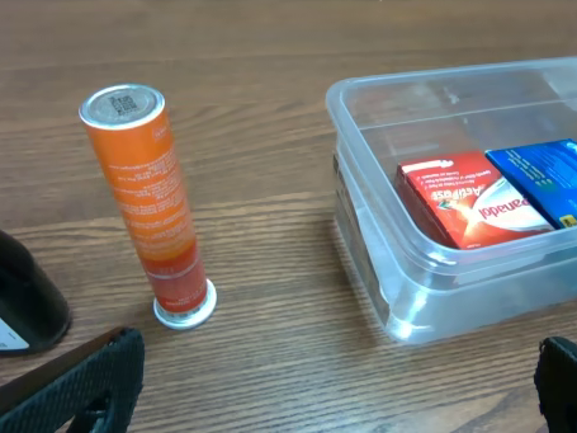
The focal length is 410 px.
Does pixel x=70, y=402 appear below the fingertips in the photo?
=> yes
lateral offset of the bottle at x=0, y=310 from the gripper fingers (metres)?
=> left: 0.148 m
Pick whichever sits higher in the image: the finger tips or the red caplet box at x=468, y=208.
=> the red caplet box at x=468, y=208
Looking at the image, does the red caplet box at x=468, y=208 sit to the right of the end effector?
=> yes
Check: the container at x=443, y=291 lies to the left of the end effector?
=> no
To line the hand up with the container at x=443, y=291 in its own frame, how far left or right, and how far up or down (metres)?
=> right: 0.047 m, down: 0.044 m
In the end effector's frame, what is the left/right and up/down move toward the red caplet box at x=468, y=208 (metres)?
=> right: 0.083 m, down: 0.045 m
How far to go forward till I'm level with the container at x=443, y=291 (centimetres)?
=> 7.9 cm
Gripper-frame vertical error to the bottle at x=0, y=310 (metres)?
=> down: 0.048 m
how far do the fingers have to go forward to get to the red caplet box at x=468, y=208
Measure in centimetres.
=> 16.5 cm
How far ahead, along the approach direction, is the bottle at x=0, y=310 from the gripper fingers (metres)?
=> 0.069 m
